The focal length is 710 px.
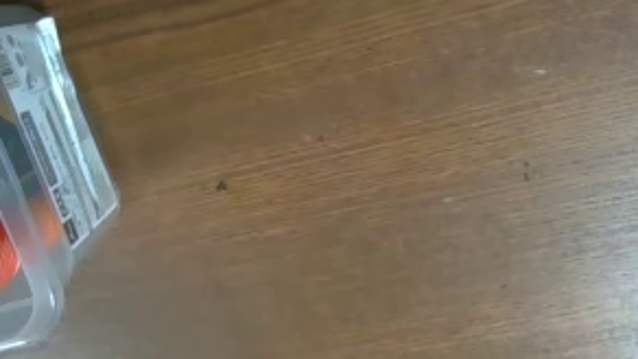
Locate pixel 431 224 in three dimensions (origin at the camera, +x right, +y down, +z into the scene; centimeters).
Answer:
(5.3, 2.1, 33.5)

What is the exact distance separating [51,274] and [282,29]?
141mm

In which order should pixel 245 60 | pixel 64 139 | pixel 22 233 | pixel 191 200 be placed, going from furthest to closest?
pixel 191 200, pixel 245 60, pixel 64 139, pixel 22 233

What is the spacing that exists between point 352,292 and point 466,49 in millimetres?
129

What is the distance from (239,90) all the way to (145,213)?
0.079 meters

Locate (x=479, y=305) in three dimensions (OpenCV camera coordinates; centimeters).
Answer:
(7.8, 6.0, 34.5)

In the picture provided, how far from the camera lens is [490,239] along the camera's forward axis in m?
0.334

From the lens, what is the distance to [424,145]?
0.323 m

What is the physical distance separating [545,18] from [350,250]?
138 mm

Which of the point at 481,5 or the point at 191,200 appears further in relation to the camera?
the point at 191,200

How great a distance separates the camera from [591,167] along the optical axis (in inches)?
12.53

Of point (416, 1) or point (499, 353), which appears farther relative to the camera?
point (499, 353)

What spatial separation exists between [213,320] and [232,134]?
0.099m

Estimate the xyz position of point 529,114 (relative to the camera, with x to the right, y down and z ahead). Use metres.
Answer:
(0.094, -0.029, 0.314)

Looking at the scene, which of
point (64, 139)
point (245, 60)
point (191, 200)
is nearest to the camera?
point (64, 139)

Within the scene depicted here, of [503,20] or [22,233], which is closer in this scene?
[22,233]

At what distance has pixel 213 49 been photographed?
320 millimetres

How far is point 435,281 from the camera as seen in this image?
0.344m

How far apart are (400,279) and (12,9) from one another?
215mm

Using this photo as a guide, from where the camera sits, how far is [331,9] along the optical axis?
1.013 ft

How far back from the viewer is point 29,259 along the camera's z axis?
0.820 feet

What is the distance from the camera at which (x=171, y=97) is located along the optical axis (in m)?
0.329

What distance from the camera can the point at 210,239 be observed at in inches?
13.77
